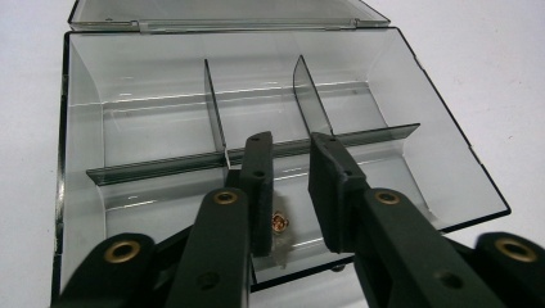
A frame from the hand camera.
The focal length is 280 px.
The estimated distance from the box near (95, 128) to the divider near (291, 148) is 101 mm.
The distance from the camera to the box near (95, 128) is 139 mm.
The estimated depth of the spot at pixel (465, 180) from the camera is 144 mm.
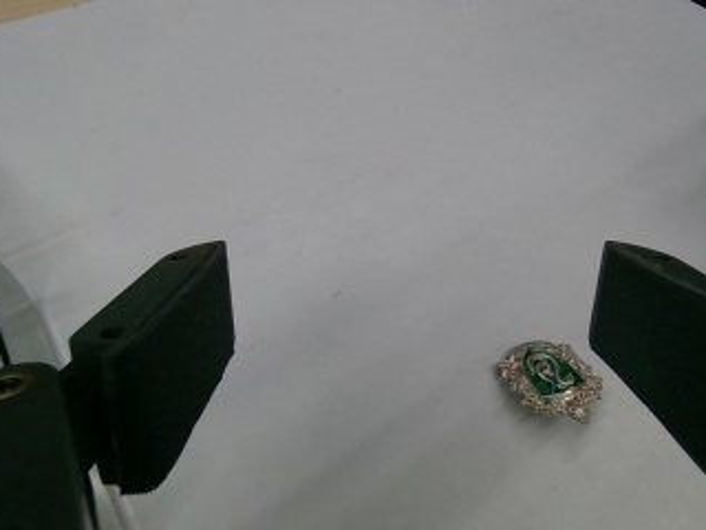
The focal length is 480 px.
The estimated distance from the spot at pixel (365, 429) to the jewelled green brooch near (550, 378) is 72 mm.
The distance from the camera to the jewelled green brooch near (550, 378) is 175 mm.
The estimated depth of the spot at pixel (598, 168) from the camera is 249 mm.
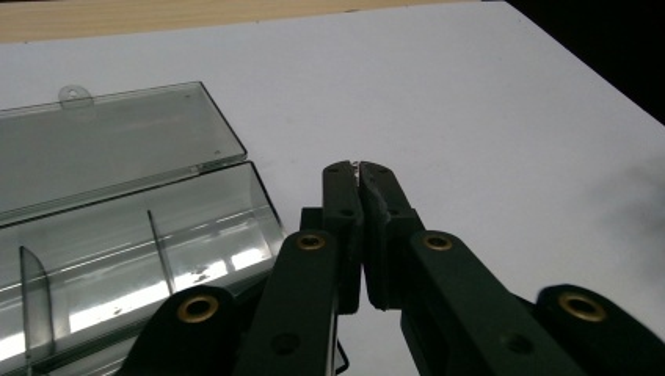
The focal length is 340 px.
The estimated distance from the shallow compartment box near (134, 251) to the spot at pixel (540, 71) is 471 mm.
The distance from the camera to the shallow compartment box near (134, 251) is 198 mm.
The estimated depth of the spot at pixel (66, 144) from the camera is 227 mm.
